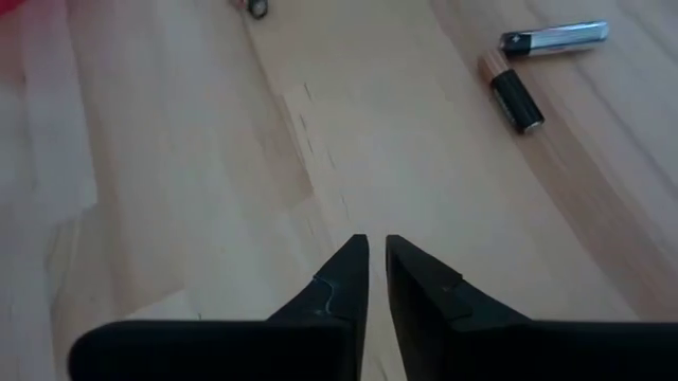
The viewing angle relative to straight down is 20 deg.
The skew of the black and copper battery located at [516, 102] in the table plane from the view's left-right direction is 70 deg.
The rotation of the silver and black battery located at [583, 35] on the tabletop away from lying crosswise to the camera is 1 deg.
